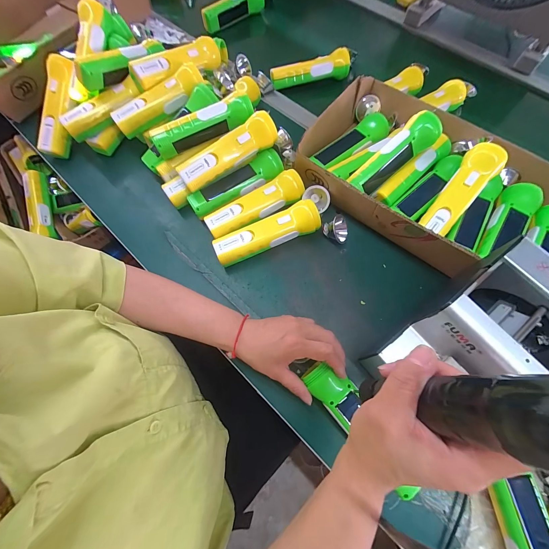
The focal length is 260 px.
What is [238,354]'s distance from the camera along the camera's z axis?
300 millimetres

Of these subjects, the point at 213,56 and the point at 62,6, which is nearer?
the point at 213,56

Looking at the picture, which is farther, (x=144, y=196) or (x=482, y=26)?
(x=482, y=26)

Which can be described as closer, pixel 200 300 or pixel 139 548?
pixel 139 548

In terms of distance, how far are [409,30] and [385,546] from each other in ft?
4.718

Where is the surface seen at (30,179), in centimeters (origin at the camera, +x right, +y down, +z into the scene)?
(-51.1, -19.9, 56.5)

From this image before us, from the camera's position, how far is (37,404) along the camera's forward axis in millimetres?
179

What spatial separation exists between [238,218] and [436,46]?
2.378 feet

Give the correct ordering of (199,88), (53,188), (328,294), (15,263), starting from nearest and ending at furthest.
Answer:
(15,263), (328,294), (199,88), (53,188)

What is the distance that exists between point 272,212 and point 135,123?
0.279 meters

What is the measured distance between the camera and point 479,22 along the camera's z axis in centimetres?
72.1

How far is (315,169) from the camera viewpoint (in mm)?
398

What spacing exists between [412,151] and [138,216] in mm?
462

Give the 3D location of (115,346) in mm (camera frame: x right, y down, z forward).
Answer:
(-143, 65, 237)

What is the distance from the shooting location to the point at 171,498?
204mm

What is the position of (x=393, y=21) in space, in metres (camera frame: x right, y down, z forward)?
(0.302, -0.637, 0.663)

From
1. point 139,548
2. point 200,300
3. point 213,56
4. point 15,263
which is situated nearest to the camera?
point 139,548

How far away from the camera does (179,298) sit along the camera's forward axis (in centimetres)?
30.9

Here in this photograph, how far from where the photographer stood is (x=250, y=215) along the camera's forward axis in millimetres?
410

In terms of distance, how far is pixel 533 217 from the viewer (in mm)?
366

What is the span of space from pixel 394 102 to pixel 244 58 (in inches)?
12.73

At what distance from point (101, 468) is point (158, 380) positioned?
7.5 cm

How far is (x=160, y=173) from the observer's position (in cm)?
44.1
